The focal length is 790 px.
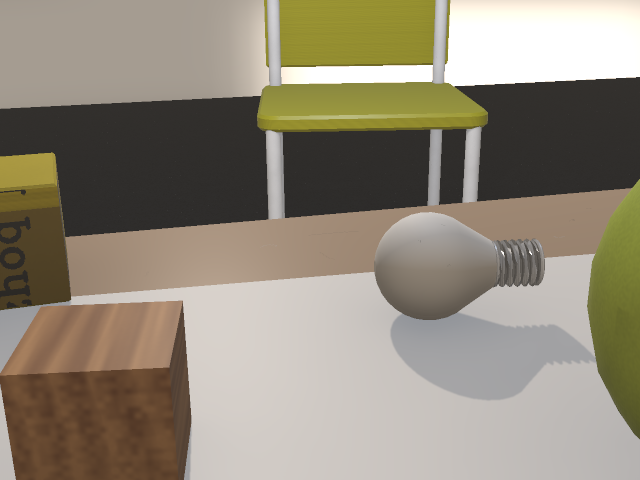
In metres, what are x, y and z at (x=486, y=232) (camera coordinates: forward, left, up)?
(0.303, -0.064, 0.003)

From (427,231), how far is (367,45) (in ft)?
5.421

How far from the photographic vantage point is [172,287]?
0.835ft

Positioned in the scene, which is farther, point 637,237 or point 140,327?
point 140,327

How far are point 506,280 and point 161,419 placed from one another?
11.6 centimetres

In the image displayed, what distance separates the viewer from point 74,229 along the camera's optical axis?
229.6 centimetres

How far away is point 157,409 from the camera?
0.472ft

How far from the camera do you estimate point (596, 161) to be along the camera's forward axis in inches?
118.43

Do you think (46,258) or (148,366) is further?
(46,258)

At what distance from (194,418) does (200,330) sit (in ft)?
0.151

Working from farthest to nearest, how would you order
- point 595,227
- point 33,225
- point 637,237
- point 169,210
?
1. point 169,210
2. point 595,227
3. point 33,225
4. point 637,237

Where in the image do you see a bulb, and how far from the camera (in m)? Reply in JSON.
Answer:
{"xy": [448, 265], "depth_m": 0.211}

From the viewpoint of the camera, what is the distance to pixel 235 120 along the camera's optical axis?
386.4 centimetres

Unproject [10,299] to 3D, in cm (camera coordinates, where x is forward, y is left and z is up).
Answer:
(23.7, 9.3, -1.8)

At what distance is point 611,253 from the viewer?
0.144m

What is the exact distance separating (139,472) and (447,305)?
0.327 ft

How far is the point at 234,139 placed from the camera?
11.310 ft

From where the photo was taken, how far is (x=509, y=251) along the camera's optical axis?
22.3 centimetres
